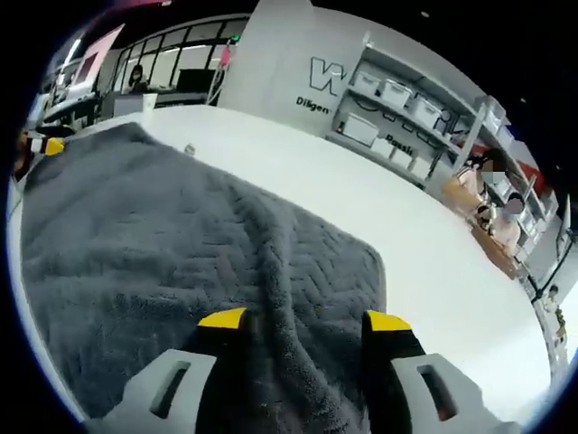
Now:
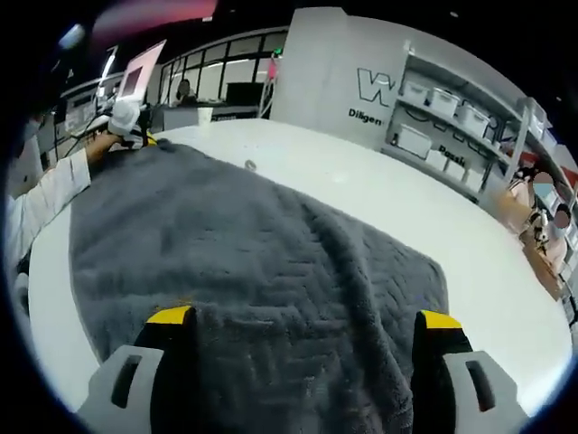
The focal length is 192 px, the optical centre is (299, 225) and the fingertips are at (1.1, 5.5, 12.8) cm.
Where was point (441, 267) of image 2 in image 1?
[380, 254]
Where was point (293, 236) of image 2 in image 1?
[213, 217]
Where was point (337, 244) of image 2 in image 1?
[257, 225]
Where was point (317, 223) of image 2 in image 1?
[241, 205]
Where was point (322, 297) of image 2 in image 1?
[233, 278]
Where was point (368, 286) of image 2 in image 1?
[282, 267]
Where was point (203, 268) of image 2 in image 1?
[120, 249]
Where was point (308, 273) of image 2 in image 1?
[221, 254]
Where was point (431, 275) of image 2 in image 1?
[367, 261]
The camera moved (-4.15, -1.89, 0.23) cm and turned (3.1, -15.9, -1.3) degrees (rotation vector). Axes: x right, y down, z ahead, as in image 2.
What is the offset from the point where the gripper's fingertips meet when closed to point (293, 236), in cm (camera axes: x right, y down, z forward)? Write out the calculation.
Match in image 1: (213, 217)
Lens distortion: too large to triangulate
Depth by eye ≈ 20.9 cm
Right of the camera = (x - centre x) · depth / focal length = (293 - 299) · 20.9 / 192 = -0.7 cm
Down from the camera = (y - centre y) · depth / focal length = (236 - 225) · 20.9 / 192 = 1.2 cm
Offset = (right, down, depth) - fingertips = (-0.7, 1.2, 20.9) - (1.1, 5.5, 12.8) = (-1.8, -4.3, 8.1) cm
Between the fingers? no
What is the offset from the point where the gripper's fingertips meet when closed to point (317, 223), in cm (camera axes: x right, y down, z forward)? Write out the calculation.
Match in image 1: (241, 205)
Lens distortion: too large to triangulate
Depth by eye ≈ 23.0 cm
Right of the camera = (x - centre x) · depth / focal length = (317 - 299) · 23.0 / 192 = 2.2 cm
Down from the camera = (y - centre y) · depth / focal length = (223 - 225) · 23.0 / 192 = -0.2 cm
Offset = (right, down, depth) - fingertips = (2.2, -0.2, 23.0) - (1.1, 5.5, 12.8) = (1.1, -5.7, 10.2) cm
Between the fingers? no
